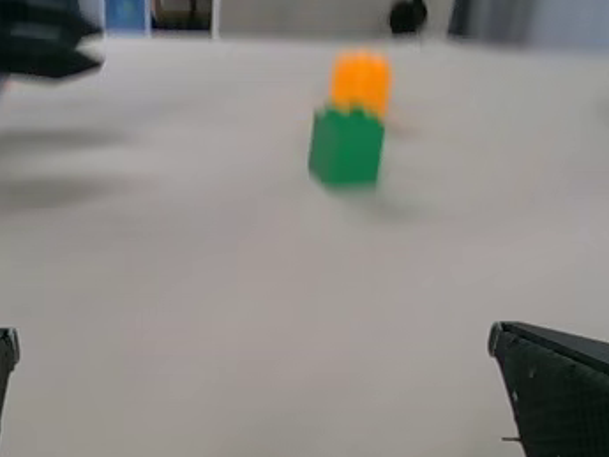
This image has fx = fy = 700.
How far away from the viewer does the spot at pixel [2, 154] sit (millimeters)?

414 mm.

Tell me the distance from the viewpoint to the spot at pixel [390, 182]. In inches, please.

That's 17.4 in.

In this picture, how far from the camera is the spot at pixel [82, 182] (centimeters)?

It's roughly 39.2 cm from the lens.

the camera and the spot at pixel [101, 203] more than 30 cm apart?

yes

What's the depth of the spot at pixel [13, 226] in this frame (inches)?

The spot at pixel [13, 226] sits about 13.3 in away.

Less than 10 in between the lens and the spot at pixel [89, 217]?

no

